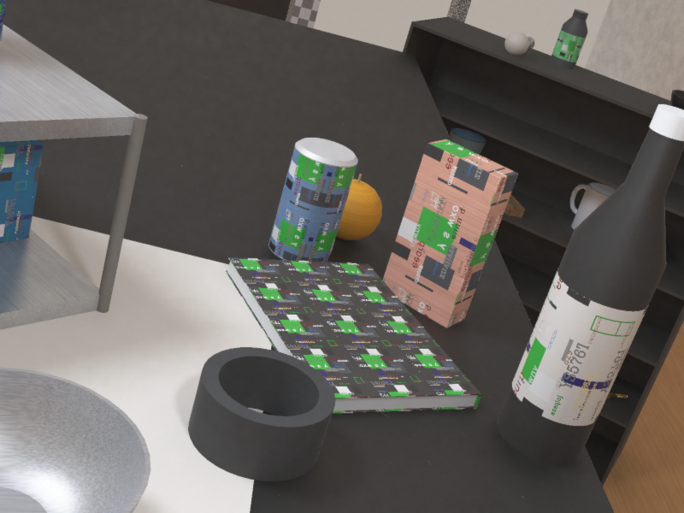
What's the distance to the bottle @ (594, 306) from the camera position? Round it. 31 in
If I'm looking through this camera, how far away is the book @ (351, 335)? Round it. 36 in
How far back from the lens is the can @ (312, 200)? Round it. 40 in
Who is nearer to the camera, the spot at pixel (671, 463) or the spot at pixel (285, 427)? The spot at pixel (285, 427)
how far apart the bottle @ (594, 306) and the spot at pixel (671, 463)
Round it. 67 in
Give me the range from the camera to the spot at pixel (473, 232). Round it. 38 in
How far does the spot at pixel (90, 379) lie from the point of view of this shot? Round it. 30 in
